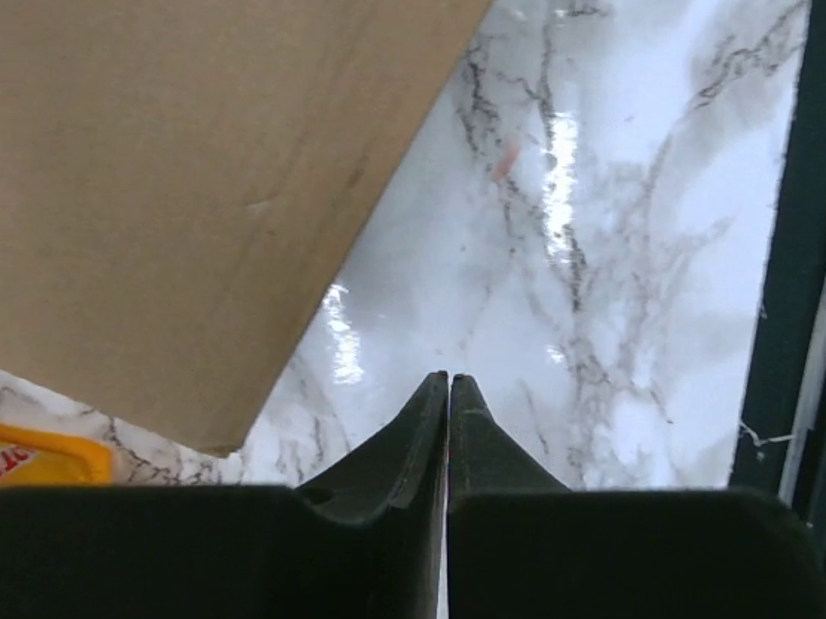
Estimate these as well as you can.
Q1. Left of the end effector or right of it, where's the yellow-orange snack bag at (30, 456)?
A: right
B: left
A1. B

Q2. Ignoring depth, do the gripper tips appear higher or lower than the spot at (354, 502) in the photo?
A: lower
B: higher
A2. B

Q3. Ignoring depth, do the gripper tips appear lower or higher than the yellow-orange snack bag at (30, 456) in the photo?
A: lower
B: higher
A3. B

